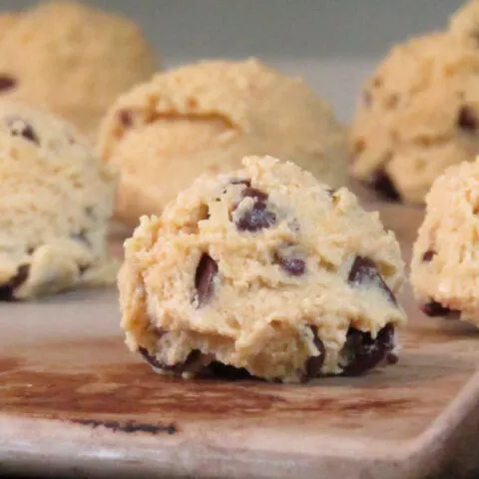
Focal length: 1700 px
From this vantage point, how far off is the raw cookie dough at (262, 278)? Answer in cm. Close to 22.3 cm.
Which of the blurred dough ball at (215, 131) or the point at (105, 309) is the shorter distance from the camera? It looks like the point at (105, 309) is nearer.
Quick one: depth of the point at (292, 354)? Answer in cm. 22.1 cm, roughly.
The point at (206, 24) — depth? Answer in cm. 43.4 cm.
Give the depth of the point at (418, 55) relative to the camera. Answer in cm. The camera is 38.8 cm from the point at (418, 55).
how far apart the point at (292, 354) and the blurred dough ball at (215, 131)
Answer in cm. Around 12.6 cm.
